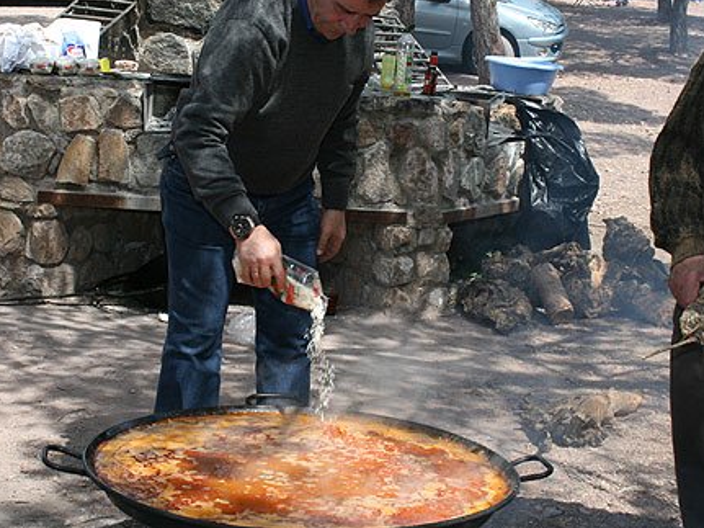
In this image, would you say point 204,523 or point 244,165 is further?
point 244,165

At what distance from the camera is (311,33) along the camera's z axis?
345 cm

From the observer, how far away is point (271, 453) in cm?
326

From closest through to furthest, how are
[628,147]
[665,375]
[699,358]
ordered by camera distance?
[699,358] → [665,375] → [628,147]

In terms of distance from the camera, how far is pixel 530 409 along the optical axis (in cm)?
538

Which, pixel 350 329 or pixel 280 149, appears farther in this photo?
pixel 350 329

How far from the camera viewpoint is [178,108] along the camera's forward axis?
3.49 meters

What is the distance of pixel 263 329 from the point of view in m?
3.87

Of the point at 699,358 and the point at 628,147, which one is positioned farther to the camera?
the point at 628,147

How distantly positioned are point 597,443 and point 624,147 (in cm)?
748

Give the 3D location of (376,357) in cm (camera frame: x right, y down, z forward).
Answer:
(14, 52, 611)

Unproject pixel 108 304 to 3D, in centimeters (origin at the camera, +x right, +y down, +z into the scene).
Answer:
(-153, 26, 678)

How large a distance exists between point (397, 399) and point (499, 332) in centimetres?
138

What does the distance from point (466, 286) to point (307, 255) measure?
328cm

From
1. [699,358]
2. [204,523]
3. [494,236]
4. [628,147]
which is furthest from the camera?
[628,147]

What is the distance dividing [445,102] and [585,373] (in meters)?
1.85

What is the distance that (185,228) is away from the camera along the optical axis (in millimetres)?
3597

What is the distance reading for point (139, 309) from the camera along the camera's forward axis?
6.77 meters

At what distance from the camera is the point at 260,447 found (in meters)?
3.30

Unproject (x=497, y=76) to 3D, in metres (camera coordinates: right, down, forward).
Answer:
(1.06, -1.37, 7.98)

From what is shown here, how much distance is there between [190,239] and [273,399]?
614 mm

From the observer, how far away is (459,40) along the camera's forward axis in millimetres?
15121

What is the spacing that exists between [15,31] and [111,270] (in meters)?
1.66
